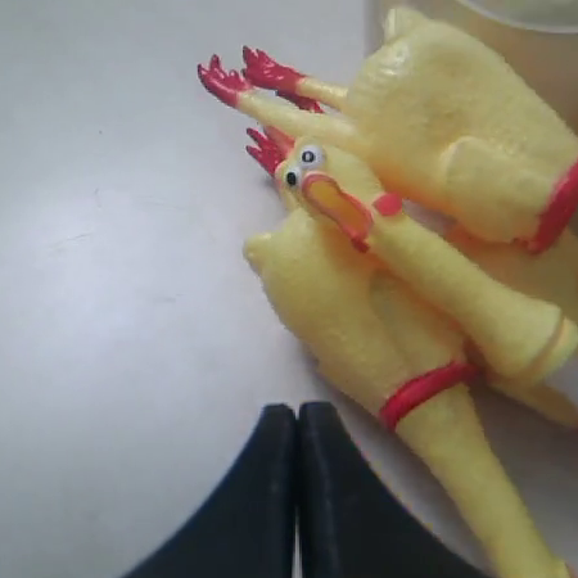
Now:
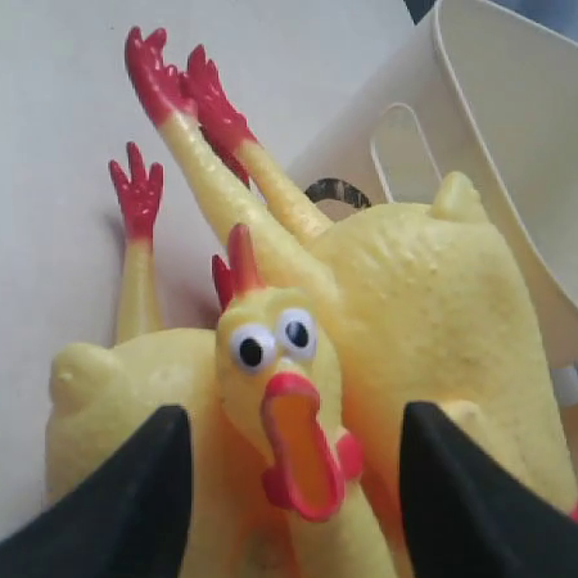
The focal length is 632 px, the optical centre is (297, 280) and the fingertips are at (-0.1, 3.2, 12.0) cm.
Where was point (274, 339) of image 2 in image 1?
[298, 166]
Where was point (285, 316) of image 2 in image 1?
[301, 153]
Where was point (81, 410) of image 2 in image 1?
[263, 265]
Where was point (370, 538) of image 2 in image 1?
[423, 240]
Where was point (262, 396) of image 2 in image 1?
[302, 193]
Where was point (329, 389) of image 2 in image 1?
[356, 177]
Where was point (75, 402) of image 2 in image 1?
[259, 264]
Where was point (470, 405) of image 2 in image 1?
[465, 138]
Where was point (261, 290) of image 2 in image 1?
[293, 149]
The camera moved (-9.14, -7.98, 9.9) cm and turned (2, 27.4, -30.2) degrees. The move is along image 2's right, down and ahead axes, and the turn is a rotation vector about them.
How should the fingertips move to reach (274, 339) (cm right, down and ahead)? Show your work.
Same point in image 1: (298, 166)
Lens distortion: small
With the camera's turn undone = (298, 166) rotated by (-2, -27.4, 30.2) degrees = (49, 112)
Disparity in y = 112 − 339 = -227 px
Pixels from centre = 112 − 280 = -168 px
Depth = (focal length × move down − pixels from centre × move ahead) / disparity = (632 × (-7.98) − (-168) × 9.9) / (-227) = (-5043.36 − (-1663.2)) / (-227) = -3380.16 / (-227) = 14.9 cm
Right of the camera = (x − centre x) × depth / focal length = (274 − 297) × 14.9 / 632 = -0.5 cm
Down from the camera = (y − centre y) × depth / focal length = (339 − 280) × 14.9 / 632 = 1.4 cm
From the fingertips = (right, down, depth) − fingertips = (-0.5, 1.4, 14.9) − (-0.1, 3.2, 12.0) = (-0.4, -1.8, 2.9) cm
Between the fingers? no
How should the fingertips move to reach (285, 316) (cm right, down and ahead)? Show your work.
Same point in image 1: (301, 153)
Lens distortion: small
With the camera's turn undone = (301, 153) rotated by (-2, -27.4, 30.2) degrees = (59, 102)
Disparity in x = 59 − 285 = -226 px
Pixels from centre = 59 − 297 = -238 px
Depth = (focal length × move right − pixels from centre × move ahead) / disparity = (632 × (-9.14) − (-238) × 9.9) / (-226) = (-5776.48 − (-2356.2)) / (-226) = -3420.28 / (-226) = 15.1 cm
Right of the camera = (x − centre x) × depth / focal length = (285 − 297) × 15.1 / 632 = -0.3 cm
Down from the camera = (y − centre y) × depth / focal length = (316 − 280) × 15.1 / 632 = 0.9 cm
From the fingertips = (right, down, depth) − fingertips = (-0.3, 0.9, 15.1) − (-0.1, 3.2, 12.0) = (-0.2, -2.3, 3.1) cm
Between the fingers? no
